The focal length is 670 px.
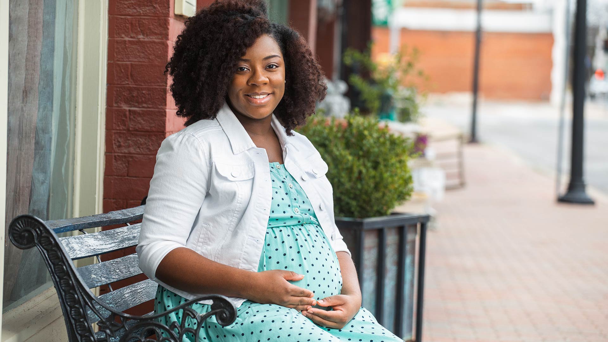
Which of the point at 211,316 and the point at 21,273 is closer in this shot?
the point at 211,316

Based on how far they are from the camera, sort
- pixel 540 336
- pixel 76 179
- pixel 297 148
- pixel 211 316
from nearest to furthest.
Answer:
pixel 211 316
pixel 297 148
pixel 76 179
pixel 540 336

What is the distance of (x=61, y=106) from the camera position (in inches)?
106

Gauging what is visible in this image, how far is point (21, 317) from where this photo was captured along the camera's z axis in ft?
7.78

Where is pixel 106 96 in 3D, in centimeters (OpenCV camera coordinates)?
(-86, -33, 295)

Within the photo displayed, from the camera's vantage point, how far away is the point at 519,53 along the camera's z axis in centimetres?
4381

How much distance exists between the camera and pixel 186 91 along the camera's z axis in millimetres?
2162

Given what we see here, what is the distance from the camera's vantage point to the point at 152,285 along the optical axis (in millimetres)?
2477

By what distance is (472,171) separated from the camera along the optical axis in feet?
42.6

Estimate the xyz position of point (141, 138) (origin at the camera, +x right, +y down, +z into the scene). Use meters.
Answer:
(-0.71, -0.14, 2.96)

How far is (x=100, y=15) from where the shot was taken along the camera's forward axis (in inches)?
112

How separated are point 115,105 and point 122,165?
263 millimetres

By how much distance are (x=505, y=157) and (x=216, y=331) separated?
566 inches

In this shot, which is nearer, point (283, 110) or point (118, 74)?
point (283, 110)

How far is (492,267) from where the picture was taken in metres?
6.04

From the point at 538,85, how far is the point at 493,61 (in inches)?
130

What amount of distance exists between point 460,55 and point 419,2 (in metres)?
4.71

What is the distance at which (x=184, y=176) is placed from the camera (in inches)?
76.2

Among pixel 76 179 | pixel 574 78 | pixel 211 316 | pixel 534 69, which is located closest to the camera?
pixel 211 316

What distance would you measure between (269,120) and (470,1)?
45526 mm

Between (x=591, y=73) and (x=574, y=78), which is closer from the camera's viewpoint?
(x=574, y=78)

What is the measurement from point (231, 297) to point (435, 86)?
667 centimetres

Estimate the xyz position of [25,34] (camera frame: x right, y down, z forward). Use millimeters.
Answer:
(-957, -471, 2318)
